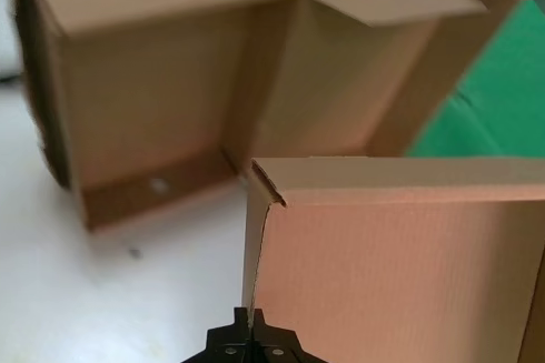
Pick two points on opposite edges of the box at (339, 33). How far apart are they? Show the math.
Actual span ≈ 40.3 cm
Endpoints: (28, 88), (515, 3)
Span in the image = sqrt((515 - 28)^2 + (88 - 3)^2) = 494 px
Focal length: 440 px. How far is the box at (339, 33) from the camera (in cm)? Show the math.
Depth = focal length * actual span / span in the image = 440 * 40.3 / 494 = 35.9 cm
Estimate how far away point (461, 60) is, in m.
0.42
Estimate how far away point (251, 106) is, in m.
0.41
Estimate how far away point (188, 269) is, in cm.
42.9
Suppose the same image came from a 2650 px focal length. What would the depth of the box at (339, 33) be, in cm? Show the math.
Depth = focal length * actual span / span in the image = 2650 * 40.3 / 494 = 216.2 cm
